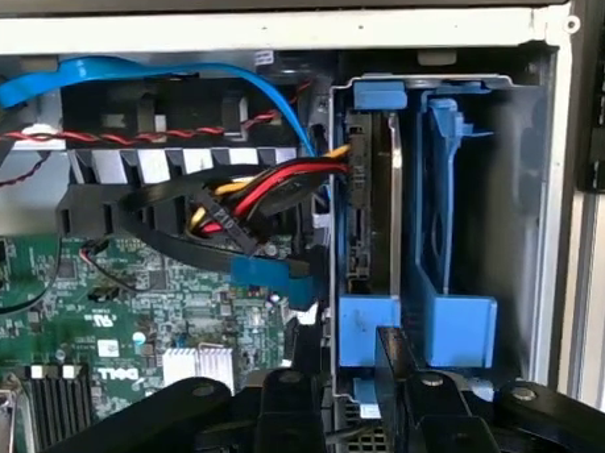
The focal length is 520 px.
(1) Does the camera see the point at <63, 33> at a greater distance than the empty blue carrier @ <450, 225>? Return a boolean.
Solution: False
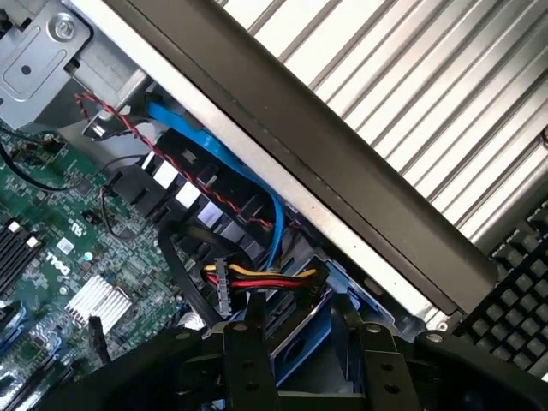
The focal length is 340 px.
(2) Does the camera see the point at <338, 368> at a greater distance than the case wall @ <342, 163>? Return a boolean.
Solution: True
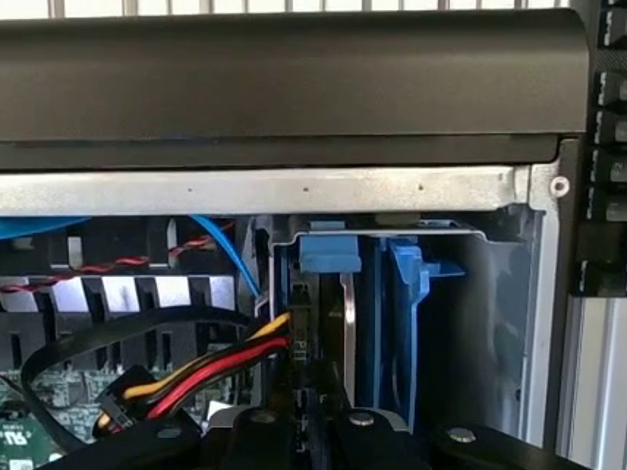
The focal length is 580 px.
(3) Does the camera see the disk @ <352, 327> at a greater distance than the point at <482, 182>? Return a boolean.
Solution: True
